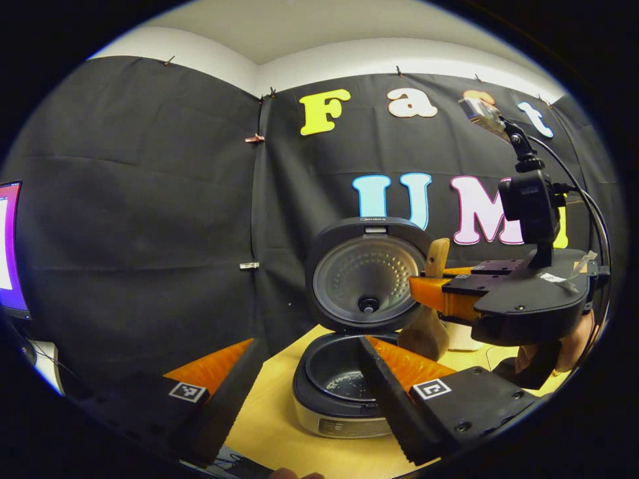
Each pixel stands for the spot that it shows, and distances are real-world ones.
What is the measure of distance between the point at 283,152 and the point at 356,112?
1.507 feet

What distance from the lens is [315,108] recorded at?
0.977 metres

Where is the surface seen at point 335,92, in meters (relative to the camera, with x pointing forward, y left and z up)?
(0.930, -0.106, 0.942)

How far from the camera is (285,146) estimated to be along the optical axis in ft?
3.415

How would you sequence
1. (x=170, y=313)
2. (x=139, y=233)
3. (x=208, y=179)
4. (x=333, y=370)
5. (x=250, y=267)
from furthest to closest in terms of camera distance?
(x=250, y=267), (x=208, y=179), (x=170, y=313), (x=139, y=233), (x=333, y=370)

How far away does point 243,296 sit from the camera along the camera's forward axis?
0.958 m

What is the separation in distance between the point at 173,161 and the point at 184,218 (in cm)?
27.1

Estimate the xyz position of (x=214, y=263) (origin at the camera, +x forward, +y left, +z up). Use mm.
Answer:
(829, 449, -115)

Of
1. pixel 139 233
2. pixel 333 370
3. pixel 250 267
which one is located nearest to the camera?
pixel 333 370

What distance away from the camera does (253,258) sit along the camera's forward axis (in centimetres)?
104.3

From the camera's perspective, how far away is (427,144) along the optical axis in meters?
0.768

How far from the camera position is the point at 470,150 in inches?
26.61

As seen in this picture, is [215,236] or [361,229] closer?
[361,229]

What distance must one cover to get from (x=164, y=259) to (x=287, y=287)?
0.614m

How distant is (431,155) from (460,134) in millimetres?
208

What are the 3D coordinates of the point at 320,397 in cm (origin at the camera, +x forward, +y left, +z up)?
(20.7, -0.6, -23.7)

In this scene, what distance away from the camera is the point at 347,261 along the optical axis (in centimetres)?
36.9

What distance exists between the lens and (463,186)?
0.708 metres

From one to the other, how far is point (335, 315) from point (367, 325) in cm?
7.2

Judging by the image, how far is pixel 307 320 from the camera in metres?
1.009

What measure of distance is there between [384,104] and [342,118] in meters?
0.239

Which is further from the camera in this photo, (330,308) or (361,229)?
(330,308)

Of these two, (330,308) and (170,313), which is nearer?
(330,308)
